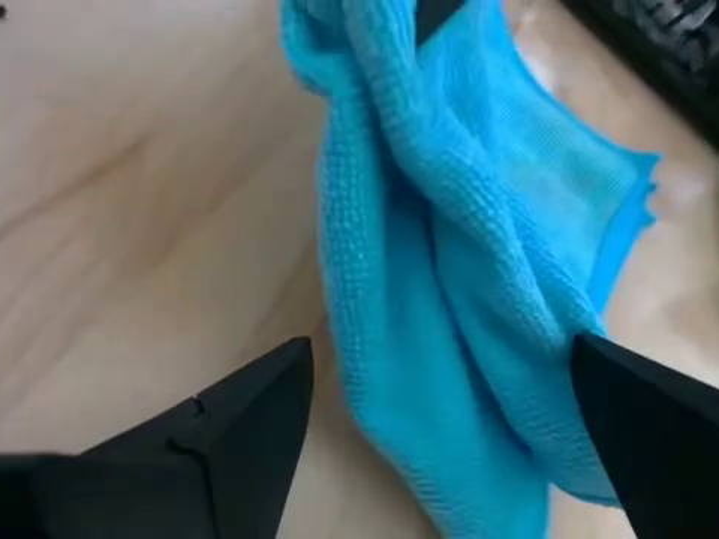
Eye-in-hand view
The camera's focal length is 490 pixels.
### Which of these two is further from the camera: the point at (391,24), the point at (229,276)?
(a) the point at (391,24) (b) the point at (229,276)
(b)

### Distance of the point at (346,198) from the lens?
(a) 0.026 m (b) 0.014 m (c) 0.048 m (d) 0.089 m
(d)

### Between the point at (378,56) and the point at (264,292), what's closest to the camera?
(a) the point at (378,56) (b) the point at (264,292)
(a)

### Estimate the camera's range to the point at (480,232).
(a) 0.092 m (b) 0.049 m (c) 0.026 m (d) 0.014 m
(a)

